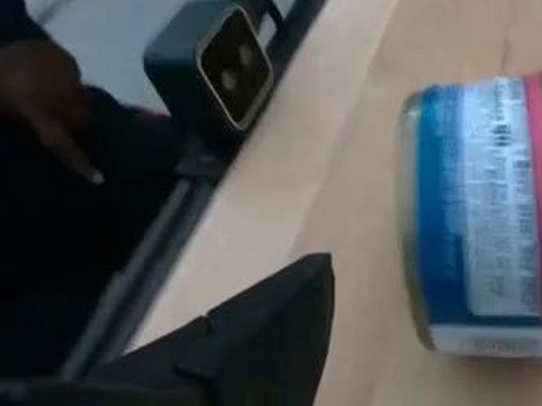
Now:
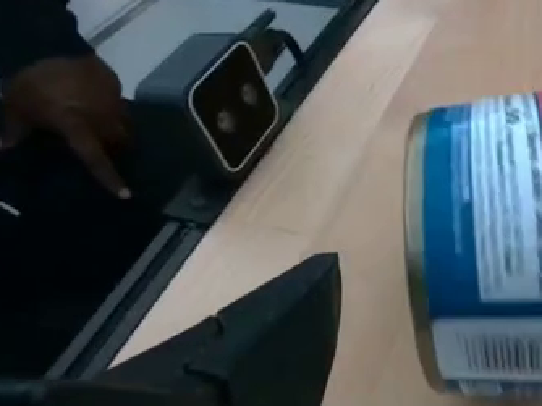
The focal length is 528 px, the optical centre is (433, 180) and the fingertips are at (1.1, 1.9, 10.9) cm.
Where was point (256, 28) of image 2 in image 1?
out of view
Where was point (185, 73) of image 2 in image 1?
[189, 37]
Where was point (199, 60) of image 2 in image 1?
[200, 25]
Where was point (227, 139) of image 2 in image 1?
[230, 98]
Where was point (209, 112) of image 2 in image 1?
[214, 73]
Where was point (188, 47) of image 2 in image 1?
[186, 13]
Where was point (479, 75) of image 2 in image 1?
[454, 28]
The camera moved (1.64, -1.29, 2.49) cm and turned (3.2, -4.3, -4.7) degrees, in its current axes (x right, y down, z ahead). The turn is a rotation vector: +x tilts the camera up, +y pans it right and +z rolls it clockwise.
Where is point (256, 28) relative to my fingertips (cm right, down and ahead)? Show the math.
Match in image 1: out of view, so can't triangulate
Estimated depth ~ 25.5 cm
Right of the camera = (x - centre x) * depth / focal length = (256 - 433) * 25.5 / 528 = -8.5 cm
Down from the camera = (y - centre y) * depth / focal length = (28 - 180) * 25.5 / 528 = -7.3 cm
Offset = (right, down, depth) - fingertips = (-8.5, -7.3, 25.5) - (1.1, 1.9, 10.9) = (-9.6, -9.2, 14.6) cm
If I closed now, would that point be between the fingertips? no
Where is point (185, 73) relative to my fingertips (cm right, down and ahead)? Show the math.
Match in image 1: (189, 37)
Lens distortion: small
Corrected for the turn = (189, 37) rotated by (-3.2, 4.3, 4.7) degrees = (249, 55)
Disparity in x = 249 - 185 = 64 px
Pixels from centre = 249 - 433 = -184 px
Depth = (focal length * move right - pixels from centre * move ahead) / disparity = (528 * 1.64 - (-184) * 2.49) / 64 = (865.92 - (-458.16)) / 64 = 1324.08 / 64 = 20.7 cm
Right of the camera = (x - centre x) * depth / focal length = (185 - 433) * 20.7 / 528 = -9.7 cm
Down from the camera = (y - centre y) * depth / focal length = (73 - 180) * 20.7 / 528 = -4.2 cm
Offset = (right, down, depth) - fingertips = (-9.7, -4.2, 20.7) - (1.1, 1.9, 10.9) = (-10.8, -6.1, 9.8) cm
If I closed now, would that point be between the fingertips? no
